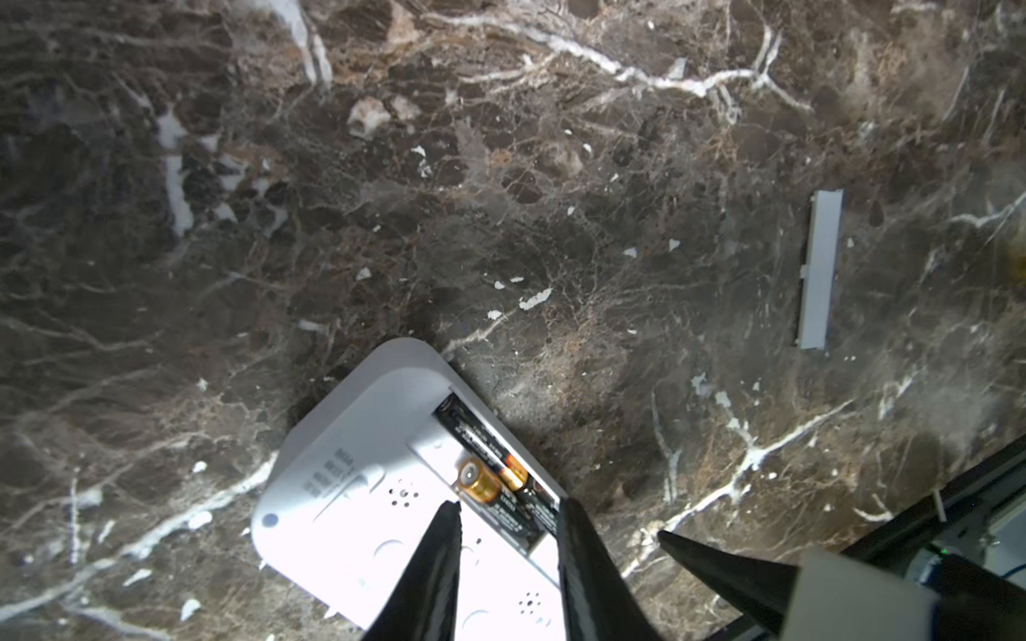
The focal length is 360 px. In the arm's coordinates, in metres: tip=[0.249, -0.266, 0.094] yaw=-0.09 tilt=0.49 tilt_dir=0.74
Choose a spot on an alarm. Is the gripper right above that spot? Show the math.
Alarm: pixel (333, 500)
Spot straight below the gripper: (472, 457)
Error right in the image ~ -0.044 m
Error up in the image ~ -0.007 m
Image right, in the arm's axes = (cos(yaw), sin(yaw)) = (cos(-0.09), sin(-0.09)) = (0.996, -0.090)
Image up, in the arm's axes = (-sin(yaw), cos(yaw)) = (0.090, 0.996)
Move = error right * image right + error up * image up = -0.044 * (0.996, -0.090) + (-0.007) * (0.090, 0.996) = (-0.044, -0.003) m
New position = tip + move = (0.249, -0.266) + (-0.044, -0.003) = (0.205, -0.269) m
Length of the move = sqrt((-0.044)**2 + (-0.003)**2) = 0.044 m
Lined up (within 0.02 m)? 0.044 >= 0.02, so no
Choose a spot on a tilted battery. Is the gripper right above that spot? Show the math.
Tilted battery: pixel (479, 482)
Spot straight below the gripper: (472, 457)
Error right in the image ~ 0.002 m
Error up in the image ~ -0.008 m
Image right, in the arm's axes = (cos(yaw), sin(yaw)) = (cos(-0.09), sin(-0.09)) = (0.996, -0.090)
Image up, in the arm's axes = (-sin(yaw), cos(yaw)) = (0.090, 0.996)
Move = error right * image right + error up * image up = 0.002 * (0.996, -0.090) + (-0.008) * (0.090, 0.996) = (0.001, -0.008) m
New position = tip + move = (0.249, -0.266) + (0.001, -0.008) = (0.250, -0.274) m
Length of the move = sqrt(0.001**2 + (-0.008)**2) = 0.008 m
Lined up (within 0.02 m)? 0.008 < 0.02, so yes
